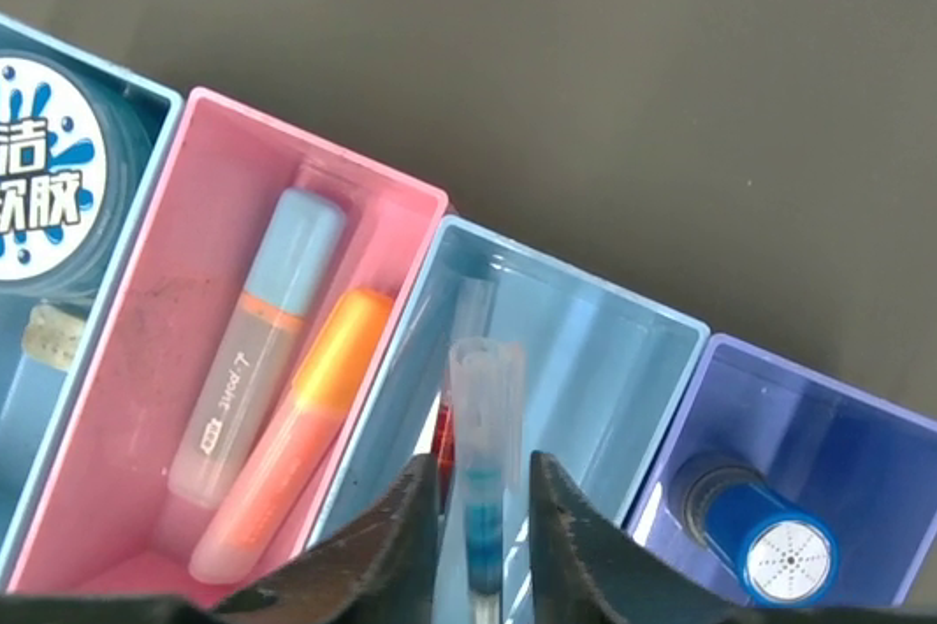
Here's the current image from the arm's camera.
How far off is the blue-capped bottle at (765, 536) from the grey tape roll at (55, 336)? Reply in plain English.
They're about 243 mm apart.
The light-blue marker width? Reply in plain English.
Probably around 23 mm.
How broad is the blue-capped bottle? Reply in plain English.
I'd put it at 25 mm.
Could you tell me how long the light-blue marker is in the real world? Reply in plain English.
I'd put the light-blue marker at 116 mm.
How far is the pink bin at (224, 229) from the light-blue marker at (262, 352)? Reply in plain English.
43 mm
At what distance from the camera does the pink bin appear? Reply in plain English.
The depth is 213 mm.
